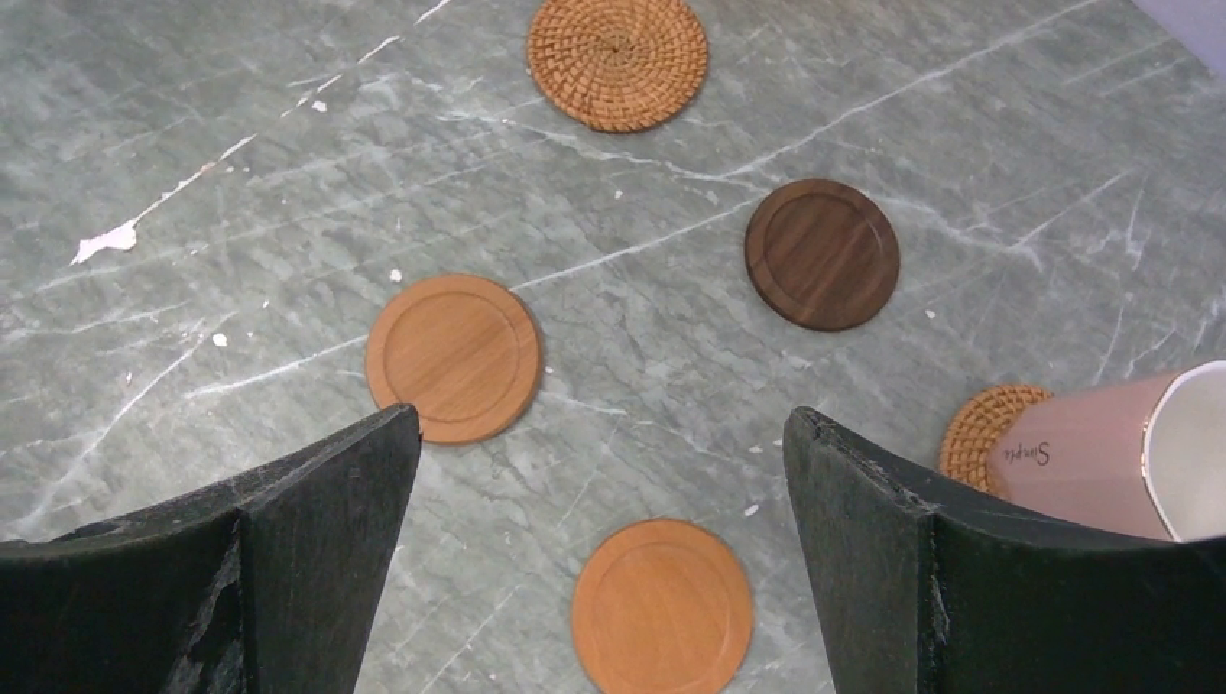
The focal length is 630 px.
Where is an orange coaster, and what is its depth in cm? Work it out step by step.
Pixel: (661, 606)
Endpoints: (573, 606), (752, 606)
Apparent span = 752 - 573 = 179 px
Real span ~ 8.9 cm
Distance from the camera = focal length * real span / apparent span = 630 * 8.9 / 179 = 31.3 cm
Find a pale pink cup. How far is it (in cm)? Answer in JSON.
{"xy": [1109, 456], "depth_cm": 24.0}
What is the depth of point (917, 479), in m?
0.095
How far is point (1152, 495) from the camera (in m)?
0.222
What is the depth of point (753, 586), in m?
0.319
